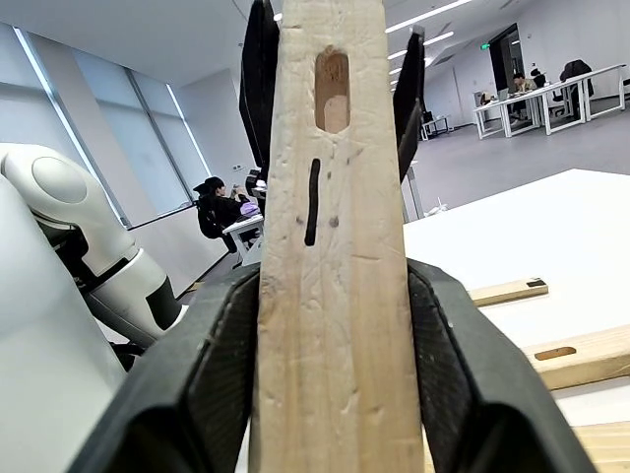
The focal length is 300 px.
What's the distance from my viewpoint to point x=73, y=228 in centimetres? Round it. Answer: 27 centimetres.
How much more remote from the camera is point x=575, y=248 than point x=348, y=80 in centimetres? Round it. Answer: 32 centimetres.
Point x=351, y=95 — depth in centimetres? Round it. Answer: 9 centimetres.
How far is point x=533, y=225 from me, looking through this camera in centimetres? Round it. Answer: 53 centimetres.
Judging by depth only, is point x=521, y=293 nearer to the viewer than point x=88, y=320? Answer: No.
